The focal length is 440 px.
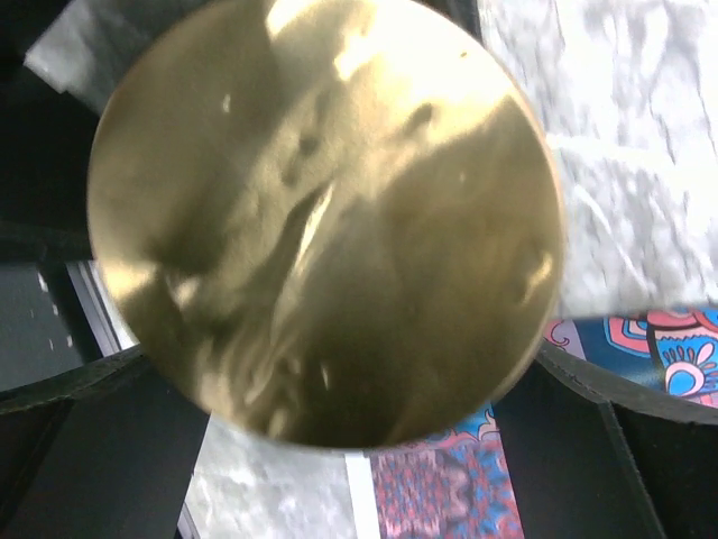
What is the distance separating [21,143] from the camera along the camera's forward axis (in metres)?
0.094

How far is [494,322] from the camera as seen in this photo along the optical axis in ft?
0.234

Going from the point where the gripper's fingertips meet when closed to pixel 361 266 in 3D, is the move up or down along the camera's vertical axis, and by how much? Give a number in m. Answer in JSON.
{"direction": "up", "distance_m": 0.019}

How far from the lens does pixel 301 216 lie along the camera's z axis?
0.227 feet

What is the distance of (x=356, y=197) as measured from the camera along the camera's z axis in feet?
0.223

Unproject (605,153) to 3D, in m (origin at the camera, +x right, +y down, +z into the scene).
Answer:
(0.071, -0.034, 0.131)

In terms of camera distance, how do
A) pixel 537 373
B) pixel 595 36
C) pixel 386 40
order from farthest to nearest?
pixel 595 36 → pixel 537 373 → pixel 386 40

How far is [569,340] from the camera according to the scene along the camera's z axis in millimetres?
148

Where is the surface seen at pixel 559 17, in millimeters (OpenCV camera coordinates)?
(52, -68, 120)

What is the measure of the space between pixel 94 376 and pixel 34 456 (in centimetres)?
2.3

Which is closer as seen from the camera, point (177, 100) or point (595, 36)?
point (177, 100)

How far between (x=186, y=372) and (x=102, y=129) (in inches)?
1.69

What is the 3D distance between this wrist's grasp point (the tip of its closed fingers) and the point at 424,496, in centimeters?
8.9

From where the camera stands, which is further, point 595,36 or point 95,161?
point 595,36

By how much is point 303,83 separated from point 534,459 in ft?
0.307

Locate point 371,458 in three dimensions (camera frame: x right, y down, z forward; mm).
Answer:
(2, 77, 178)

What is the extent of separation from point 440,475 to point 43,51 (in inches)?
7.96

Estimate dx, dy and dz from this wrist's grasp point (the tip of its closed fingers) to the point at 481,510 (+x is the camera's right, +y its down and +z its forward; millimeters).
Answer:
(53, 83, 34)

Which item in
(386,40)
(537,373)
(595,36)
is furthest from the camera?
(595,36)

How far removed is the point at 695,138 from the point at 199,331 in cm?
14.4

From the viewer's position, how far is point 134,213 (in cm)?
7.1

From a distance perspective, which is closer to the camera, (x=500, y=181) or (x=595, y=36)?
(x=500, y=181)

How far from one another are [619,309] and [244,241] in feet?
0.431

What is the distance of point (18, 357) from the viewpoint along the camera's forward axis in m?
0.172

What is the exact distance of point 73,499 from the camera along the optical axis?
75 mm

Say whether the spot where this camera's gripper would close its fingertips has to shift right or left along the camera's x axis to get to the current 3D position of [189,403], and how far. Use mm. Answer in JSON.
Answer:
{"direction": "left", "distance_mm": 43}

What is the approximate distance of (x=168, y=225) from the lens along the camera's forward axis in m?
0.071
